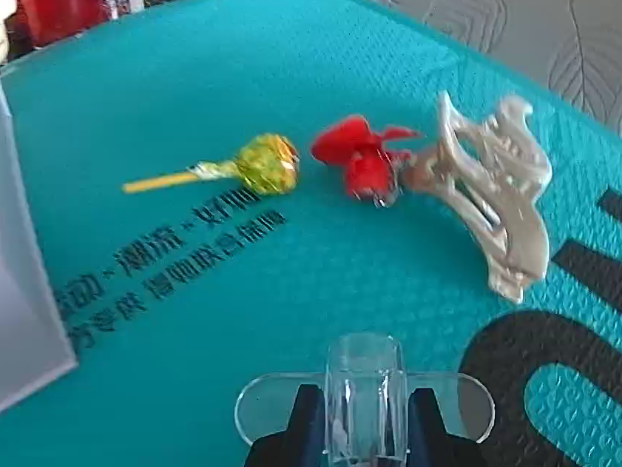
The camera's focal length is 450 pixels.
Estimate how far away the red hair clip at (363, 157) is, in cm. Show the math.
Physical size ≈ 3.8 cm
Edges: (313, 141), (394, 167)
Size in pixels = √((394 − 313)² + (167 − 141)²) = 85 px
Distance = focal length × physical size ÷ size in pixels = 450 × 3.8 ÷ 85 = 20.1 cm
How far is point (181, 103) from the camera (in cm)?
24.0
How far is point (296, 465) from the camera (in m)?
0.086
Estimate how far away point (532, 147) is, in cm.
19.1
